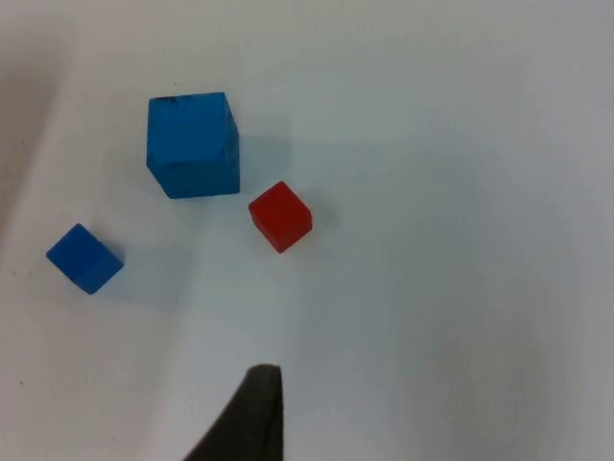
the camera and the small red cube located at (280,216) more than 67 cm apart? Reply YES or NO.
NO
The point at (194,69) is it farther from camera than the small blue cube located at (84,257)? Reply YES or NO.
YES
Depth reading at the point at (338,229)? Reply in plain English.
The point at (338,229) is at a depth of 38.5 cm.
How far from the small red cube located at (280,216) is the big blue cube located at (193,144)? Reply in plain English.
Going straight from the big blue cube located at (193,144) to the small red cube located at (280,216) covers 6.9 cm.
